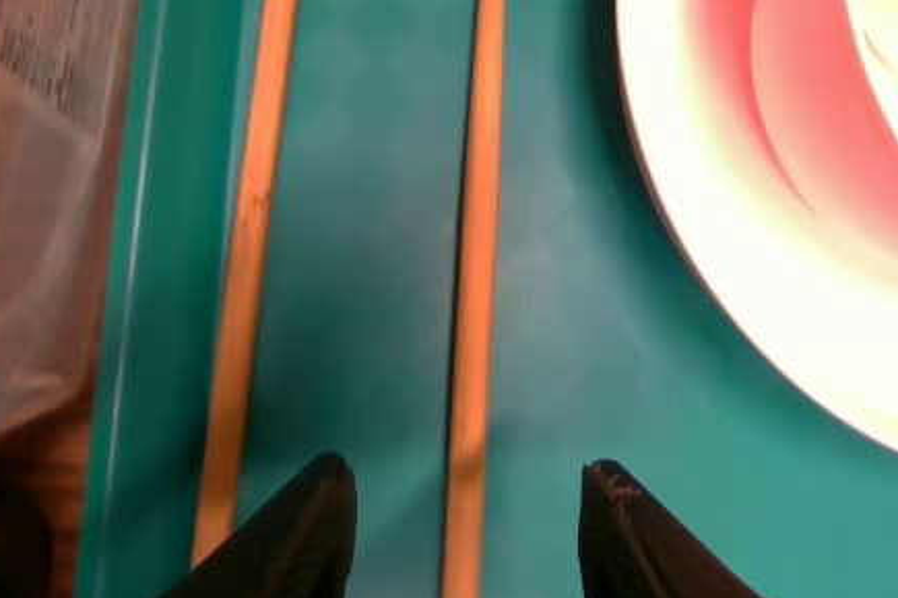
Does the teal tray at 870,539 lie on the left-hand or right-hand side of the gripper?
right

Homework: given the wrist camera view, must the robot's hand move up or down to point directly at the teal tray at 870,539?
down

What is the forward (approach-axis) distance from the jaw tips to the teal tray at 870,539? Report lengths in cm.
about 3.6 cm

